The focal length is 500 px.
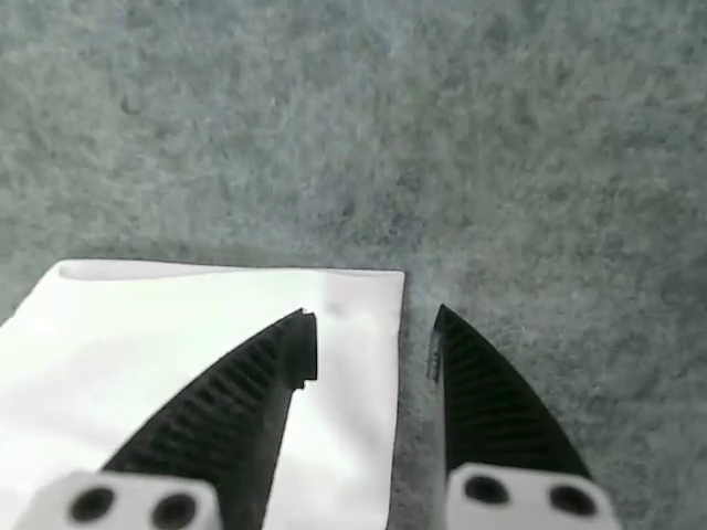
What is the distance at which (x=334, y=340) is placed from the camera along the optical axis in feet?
0.45

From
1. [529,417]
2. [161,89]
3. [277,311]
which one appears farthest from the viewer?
[277,311]

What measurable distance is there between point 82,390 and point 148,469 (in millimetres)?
86

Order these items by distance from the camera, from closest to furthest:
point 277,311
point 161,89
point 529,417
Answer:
1. point 529,417
2. point 161,89
3. point 277,311

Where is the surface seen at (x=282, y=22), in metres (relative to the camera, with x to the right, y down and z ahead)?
(-0.014, -0.051, 0.108)

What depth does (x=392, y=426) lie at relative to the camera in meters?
0.15

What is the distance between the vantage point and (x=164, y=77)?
0.372 feet

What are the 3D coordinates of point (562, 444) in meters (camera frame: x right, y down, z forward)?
(0.037, 0.032, 0.087)

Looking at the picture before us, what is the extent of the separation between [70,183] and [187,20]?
0.05 meters

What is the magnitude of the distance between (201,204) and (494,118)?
7.3cm

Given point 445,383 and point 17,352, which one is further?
point 17,352

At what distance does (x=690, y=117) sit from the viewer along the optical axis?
111mm

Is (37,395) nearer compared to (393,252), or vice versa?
(393,252)

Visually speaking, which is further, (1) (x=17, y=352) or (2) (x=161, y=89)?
(1) (x=17, y=352)

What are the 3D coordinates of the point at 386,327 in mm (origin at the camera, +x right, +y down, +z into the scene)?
(10, 19, 135)

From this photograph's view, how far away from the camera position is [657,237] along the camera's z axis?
0.402 ft

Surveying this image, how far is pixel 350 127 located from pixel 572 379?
0.301 feet

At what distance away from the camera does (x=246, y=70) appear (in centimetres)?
11.2

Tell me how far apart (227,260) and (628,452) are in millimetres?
129

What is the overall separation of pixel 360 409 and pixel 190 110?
9.3 centimetres

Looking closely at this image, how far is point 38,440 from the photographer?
0.520ft

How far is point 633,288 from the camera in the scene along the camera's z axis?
128 mm

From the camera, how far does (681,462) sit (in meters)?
0.15
